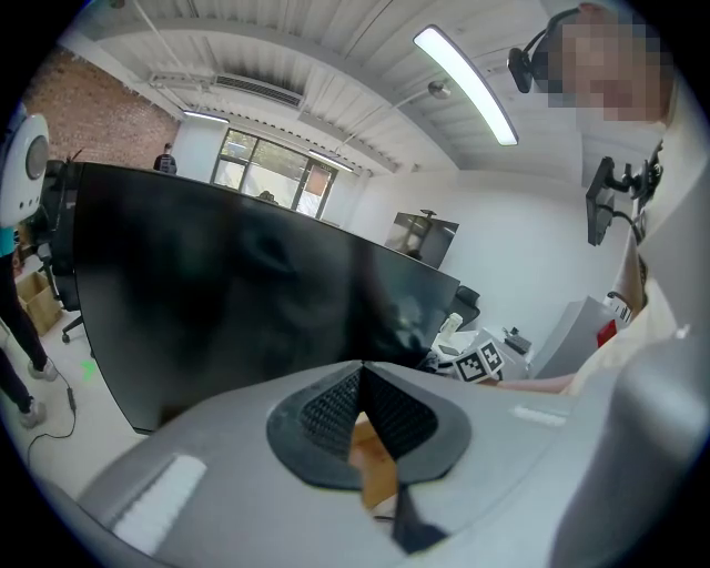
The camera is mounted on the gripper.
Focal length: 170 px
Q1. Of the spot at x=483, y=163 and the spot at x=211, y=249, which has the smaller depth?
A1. the spot at x=211, y=249

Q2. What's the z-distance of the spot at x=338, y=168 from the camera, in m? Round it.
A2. Its depth is about 4.4 m.

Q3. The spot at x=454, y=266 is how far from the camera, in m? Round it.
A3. The camera is 2.0 m from the spot at x=454, y=266.

